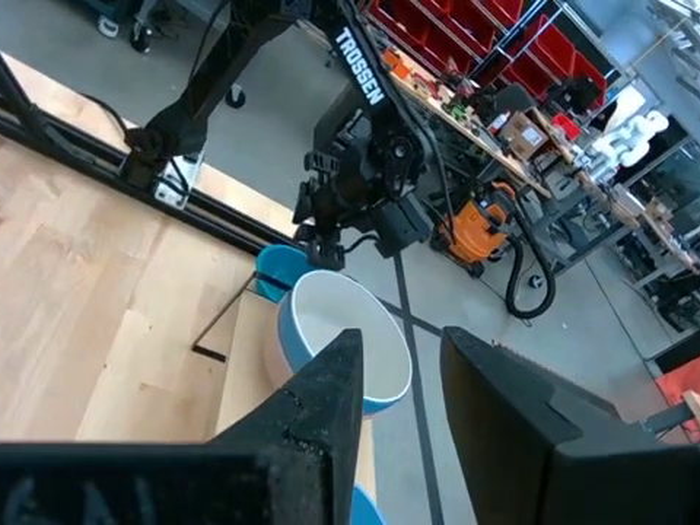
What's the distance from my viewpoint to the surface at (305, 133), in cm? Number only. 339
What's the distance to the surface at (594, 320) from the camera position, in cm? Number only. 458
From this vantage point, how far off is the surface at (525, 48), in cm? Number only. 443
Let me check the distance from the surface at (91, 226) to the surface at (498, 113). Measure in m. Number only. 3.37
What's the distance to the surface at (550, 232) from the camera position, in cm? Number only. 404
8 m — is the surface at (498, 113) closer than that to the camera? yep
